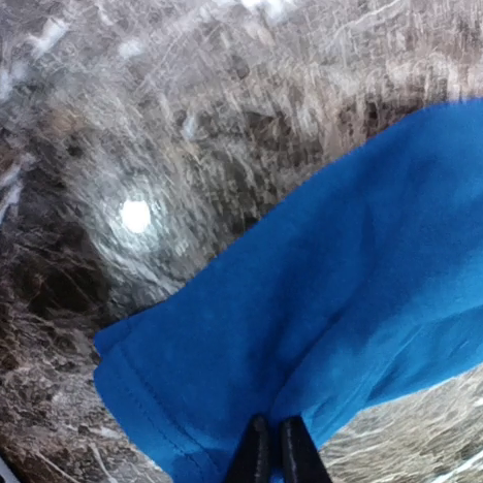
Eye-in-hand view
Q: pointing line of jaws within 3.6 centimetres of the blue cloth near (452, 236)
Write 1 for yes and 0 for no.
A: 0
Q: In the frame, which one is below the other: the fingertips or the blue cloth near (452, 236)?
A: the fingertips
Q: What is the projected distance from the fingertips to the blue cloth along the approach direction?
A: 4.0 centimetres
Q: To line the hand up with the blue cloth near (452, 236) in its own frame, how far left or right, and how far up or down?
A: right: 6.1 centimetres, up: 4.2 centimetres
